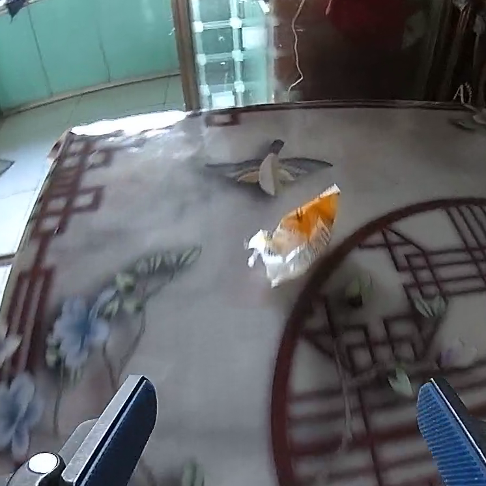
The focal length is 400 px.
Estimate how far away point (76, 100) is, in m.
2.11
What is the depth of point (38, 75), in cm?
195.3
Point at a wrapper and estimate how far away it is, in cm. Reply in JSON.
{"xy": [296, 234], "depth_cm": 31.2}
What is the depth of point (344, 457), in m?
0.24
